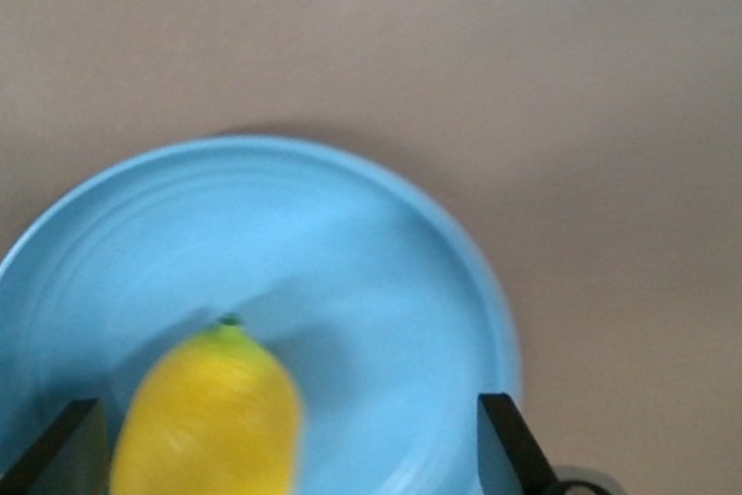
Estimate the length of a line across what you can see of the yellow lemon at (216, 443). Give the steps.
Actual size ≈ 5.9 cm
Endpoints: (118, 443), (298, 443)
Size in the image = 298 - 118 = 180 px
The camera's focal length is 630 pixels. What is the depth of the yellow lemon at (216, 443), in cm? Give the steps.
Depth = focal length * actual size / size in the image = 630 * 5.9 / 180 = 20.6 cm
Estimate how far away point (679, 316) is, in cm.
25.5
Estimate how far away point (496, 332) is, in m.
0.234
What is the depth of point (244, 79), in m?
0.225
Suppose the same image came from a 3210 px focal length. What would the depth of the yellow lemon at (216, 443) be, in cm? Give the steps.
Depth = focal length * actual size / size in the image = 3210 * 5.9 / 180 = 105.2 cm
